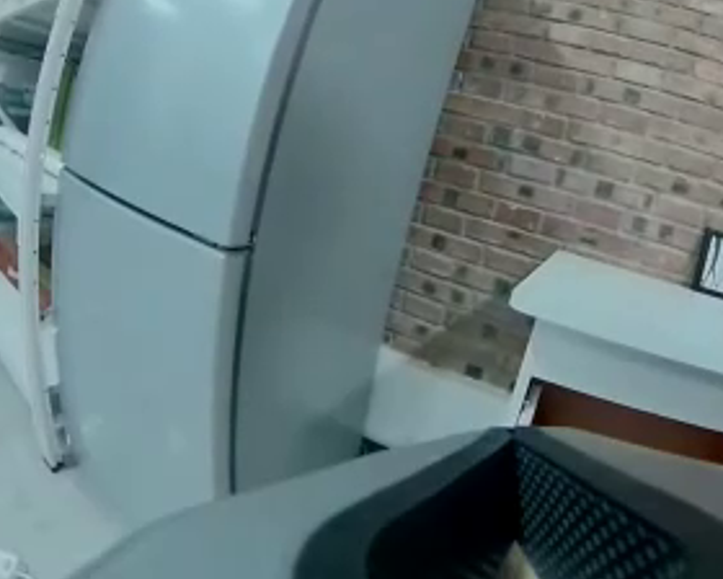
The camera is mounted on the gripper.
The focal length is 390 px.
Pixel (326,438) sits 91.3 cm from the camera.
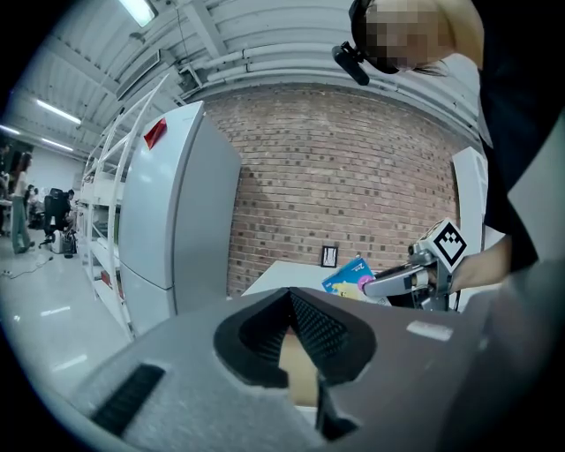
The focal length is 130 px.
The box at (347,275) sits 21.4 cm from the camera.
